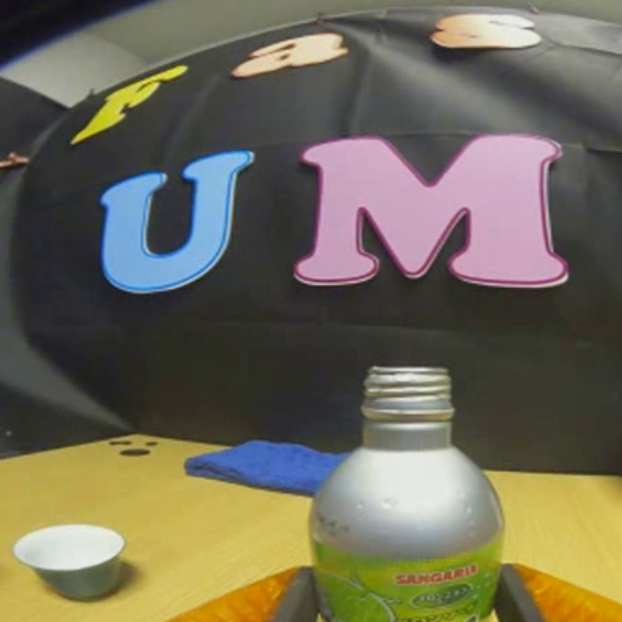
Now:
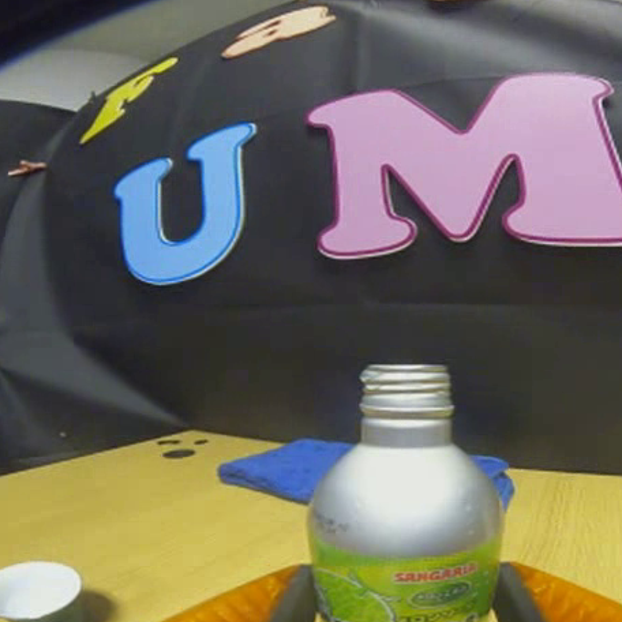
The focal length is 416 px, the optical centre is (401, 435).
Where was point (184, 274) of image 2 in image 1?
[162, 286]
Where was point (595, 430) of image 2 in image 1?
[507, 432]
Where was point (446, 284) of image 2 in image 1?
[395, 311]
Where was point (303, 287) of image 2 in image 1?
[273, 305]
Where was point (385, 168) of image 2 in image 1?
[361, 210]
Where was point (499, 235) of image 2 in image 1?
[444, 274]
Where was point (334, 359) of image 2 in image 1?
[293, 370]
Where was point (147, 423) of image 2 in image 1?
[95, 426]
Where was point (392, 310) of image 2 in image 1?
[347, 331]
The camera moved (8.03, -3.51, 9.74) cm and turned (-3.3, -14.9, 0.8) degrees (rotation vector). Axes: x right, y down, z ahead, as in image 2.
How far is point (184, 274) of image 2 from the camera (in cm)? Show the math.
Match in image 1: (162, 286)
Lens distortion: too large to triangulate
Estimated depth ≈ 54.4 cm
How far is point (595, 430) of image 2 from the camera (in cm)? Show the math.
Match in image 1: (507, 432)
Lens distortion: too large to triangulate
Estimated depth ≈ 45.0 cm
